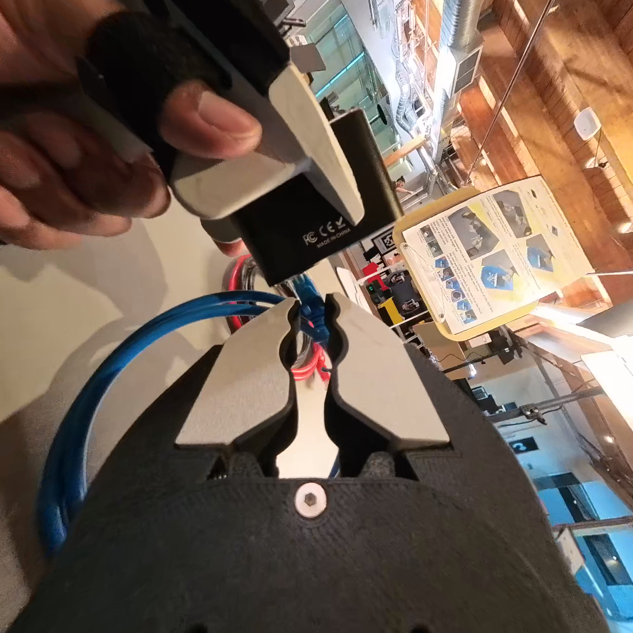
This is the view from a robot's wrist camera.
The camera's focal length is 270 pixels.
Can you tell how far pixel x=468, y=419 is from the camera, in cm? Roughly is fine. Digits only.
7
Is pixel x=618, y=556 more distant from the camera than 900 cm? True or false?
false
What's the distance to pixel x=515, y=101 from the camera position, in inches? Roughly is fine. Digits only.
143
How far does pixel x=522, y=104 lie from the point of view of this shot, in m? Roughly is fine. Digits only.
3.62
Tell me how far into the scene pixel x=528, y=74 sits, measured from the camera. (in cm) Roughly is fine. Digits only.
355
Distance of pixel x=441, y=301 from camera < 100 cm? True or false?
true
